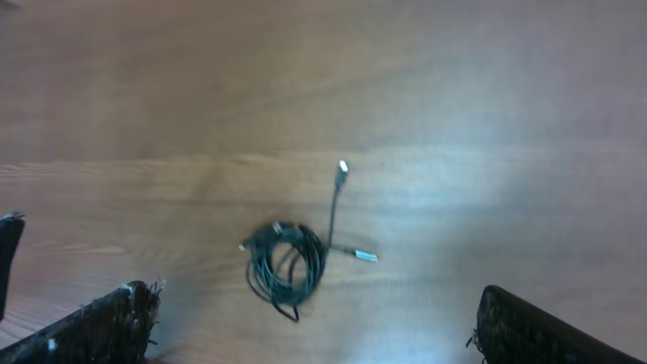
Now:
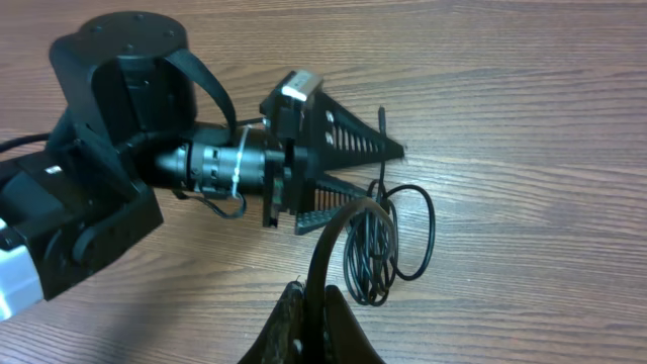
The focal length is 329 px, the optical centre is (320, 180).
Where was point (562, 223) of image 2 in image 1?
[518, 204]
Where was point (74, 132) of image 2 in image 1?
moved
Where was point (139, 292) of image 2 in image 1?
[171, 283]
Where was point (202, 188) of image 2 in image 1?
moved
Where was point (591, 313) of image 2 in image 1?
[545, 286]
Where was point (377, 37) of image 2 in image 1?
[340, 41]
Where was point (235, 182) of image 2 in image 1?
moved
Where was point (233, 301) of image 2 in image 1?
[240, 288]
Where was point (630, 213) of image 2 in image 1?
[584, 189]
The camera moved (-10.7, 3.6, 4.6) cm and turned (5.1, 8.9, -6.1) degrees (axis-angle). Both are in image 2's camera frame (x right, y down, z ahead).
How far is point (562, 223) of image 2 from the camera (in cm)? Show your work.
In image 1: (518, 204)
Lens distortion: small
Corrected for the turn = (518, 204) rotated by (-5.1, -8.9, 6.1) degrees = (451, 248)
Disparity in x = 451 - 562 = -111 px
Pixels from centre = 451 - 320 = 131 px
Depth = (focal length * move right - pixels from centre * move ahead) / disparity = (329 * (-10.7) - 131 * 4.6) / (-111) = (-3520.3 - 602.6) / (-111) = -4122.9 / (-111) = 37.1 cm
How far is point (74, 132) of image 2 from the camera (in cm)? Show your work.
In image 1: it moved, so can't triangulate
Estimated depth ≈ 21.2 cm
